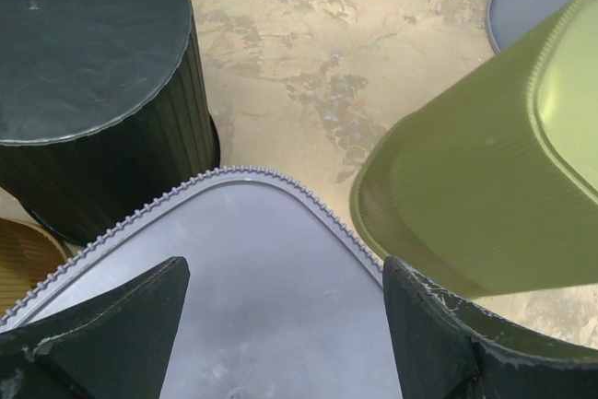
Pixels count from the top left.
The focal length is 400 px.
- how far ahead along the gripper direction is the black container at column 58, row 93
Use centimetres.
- 11.4 cm
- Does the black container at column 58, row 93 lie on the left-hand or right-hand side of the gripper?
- Left
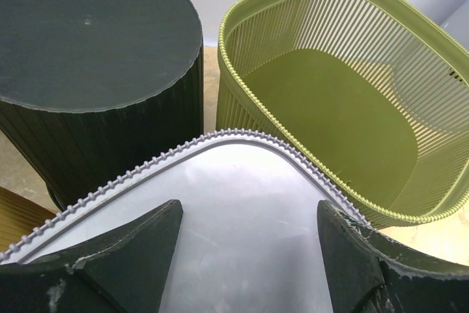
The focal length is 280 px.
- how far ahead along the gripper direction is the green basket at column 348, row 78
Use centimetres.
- 27.5 cm
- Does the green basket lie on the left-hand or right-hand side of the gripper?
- Right
